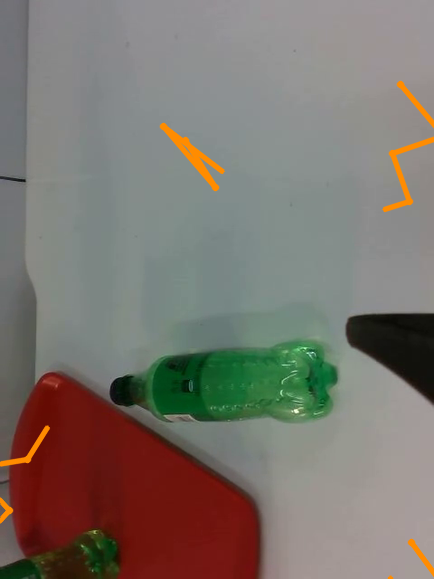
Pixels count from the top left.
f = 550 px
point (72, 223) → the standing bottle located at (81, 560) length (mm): 372
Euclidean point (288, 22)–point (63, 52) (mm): 328
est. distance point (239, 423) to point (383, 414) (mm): 143
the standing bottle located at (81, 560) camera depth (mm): 580
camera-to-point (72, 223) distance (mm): 661
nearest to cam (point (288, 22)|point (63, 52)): point (288, 22)
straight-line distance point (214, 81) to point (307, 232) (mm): 175
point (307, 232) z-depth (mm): 451
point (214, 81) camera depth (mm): 511
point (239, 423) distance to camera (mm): 503
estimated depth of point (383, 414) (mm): 413
